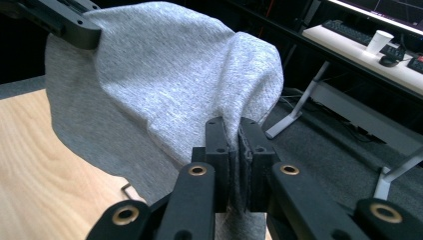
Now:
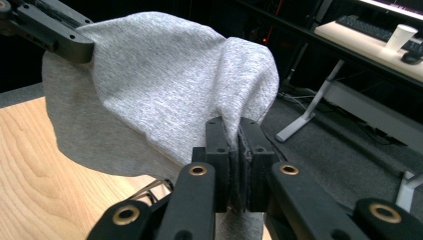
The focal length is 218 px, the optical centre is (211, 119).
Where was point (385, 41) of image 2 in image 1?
[366, 45]
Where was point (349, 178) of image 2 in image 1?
[333, 173]
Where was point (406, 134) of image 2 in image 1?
[384, 132]
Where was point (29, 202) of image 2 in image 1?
[44, 182]
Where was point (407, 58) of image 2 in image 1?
[384, 61]
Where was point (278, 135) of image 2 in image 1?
[267, 132]
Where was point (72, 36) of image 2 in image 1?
moved
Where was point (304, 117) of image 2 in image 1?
[292, 115]
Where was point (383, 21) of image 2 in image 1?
[364, 26]
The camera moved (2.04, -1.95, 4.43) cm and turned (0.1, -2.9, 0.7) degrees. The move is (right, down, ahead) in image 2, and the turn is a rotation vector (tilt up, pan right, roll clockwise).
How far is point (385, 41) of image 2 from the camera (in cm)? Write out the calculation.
Same point in image 1: (366, 45)
Lens distortion: small
Without the rotation = (366, 45) rotated by (-0.1, 2.9, -0.7) degrees = (382, 41)
Shift in x = 382 − 385 = -3 px, too small to triangulate
Depth ≈ 101.4 cm
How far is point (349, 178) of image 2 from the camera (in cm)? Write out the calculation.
Same point in image 1: (333, 173)
Lens distortion: small
Without the rotation = (333, 173) rotated by (-0.1, 2.9, -0.7) degrees = (349, 173)
Shift in y = 173 − 178 = -5 px, too small to triangulate
Depth ≈ 133.8 cm
